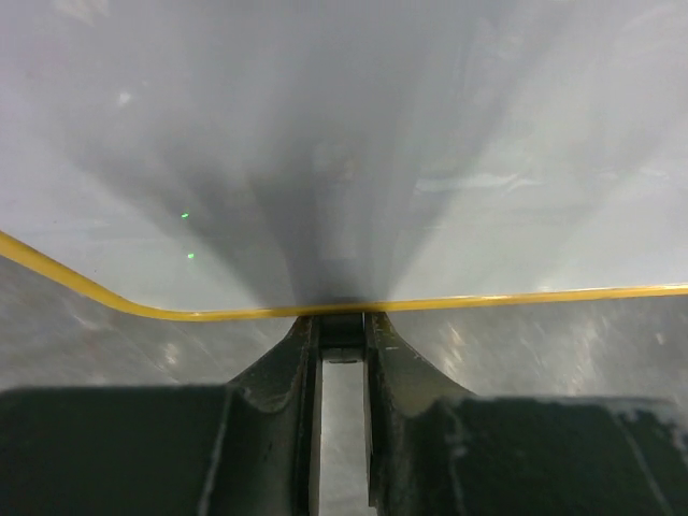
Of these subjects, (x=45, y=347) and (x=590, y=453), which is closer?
(x=590, y=453)

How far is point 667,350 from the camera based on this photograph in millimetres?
166

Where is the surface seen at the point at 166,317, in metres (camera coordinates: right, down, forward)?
(-0.067, 0.021, 0.153)

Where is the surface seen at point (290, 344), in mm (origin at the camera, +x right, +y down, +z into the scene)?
(-16, 22, 109)

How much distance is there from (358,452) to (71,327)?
0.13m

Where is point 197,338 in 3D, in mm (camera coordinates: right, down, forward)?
(-58, 30, 159)

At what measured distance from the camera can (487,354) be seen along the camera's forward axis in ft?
0.54

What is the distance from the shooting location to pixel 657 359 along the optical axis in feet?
0.55

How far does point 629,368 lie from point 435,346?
3.24 inches

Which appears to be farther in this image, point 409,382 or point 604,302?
point 604,302

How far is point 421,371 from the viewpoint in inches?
3.41

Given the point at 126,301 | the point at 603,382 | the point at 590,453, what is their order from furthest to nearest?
the point at 603,382 > the point at 126,301 > the point at 590,453

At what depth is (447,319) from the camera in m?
0.16

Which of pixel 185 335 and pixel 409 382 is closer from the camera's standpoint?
pixel 409 382

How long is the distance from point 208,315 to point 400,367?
0.292 feet

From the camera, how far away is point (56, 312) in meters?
0.15

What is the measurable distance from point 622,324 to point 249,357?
143mm

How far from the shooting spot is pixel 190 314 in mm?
152

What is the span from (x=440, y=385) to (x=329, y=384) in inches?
3.93

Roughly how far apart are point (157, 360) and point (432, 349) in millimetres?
108

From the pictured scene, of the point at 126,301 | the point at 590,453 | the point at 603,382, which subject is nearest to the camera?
the point at 590,453

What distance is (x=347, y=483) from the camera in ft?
0.68

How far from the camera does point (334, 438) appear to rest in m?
0.19
